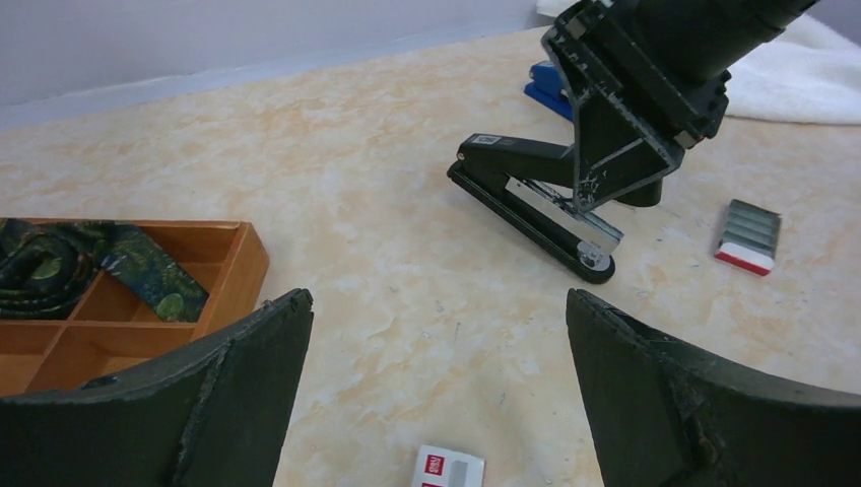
how far from the white-and-red box at x=447, y=467 are the gripper tips right now -> 6 inches
Camera distance of the blue stapler at x=545, y=88? -> 20 inches
My fingers vs the blue stapler at x=545, y=88: how far apart, left to right? -> 5 inches right
